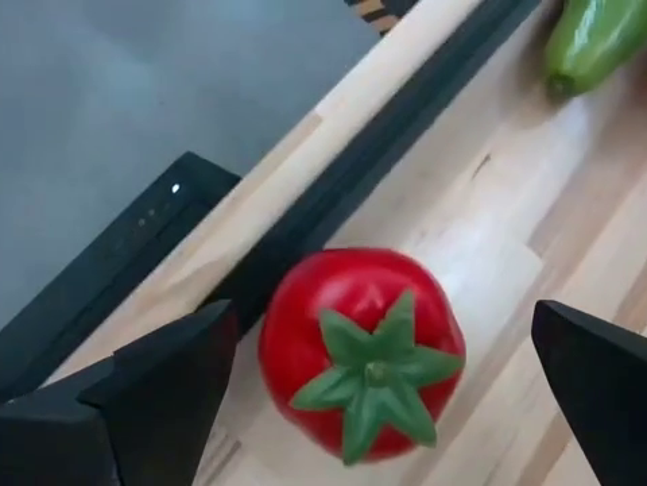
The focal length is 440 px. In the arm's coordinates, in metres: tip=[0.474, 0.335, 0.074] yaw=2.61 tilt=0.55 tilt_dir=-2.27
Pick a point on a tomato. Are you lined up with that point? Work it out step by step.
Tomato: pixel (361, 347)
Going straight down, the gripper lands at: (384, 323)
Offset right in the picture ≈ -0.007 m
Offset up in the picture ≈ -0.006 m
Picture right, in the arm's axes = (cos(yaw), sin(yaw)) = (cos(2.61), sin(2.61)) = (-0.862, 0.507)
Picture up, in the arm's axes = (-sin(yaw), cos(yaw)) = (-0.507, -0.862)
Move = offset right × picture right + offset up × picture up = -0.007 × (-0.862, 0.507) + (-0.006) × (-0.507, -0.862) = (0.009, 0.002) m
Goal = tip + move = (0.474, 0.335) + (0.009, 0.002) = (0.483, 0.337) m
Distance to move = √(0.009² + 0.002²) = 0.009 m
Lined up (within 0.02 m)? 0.009 < 0.02, so yes
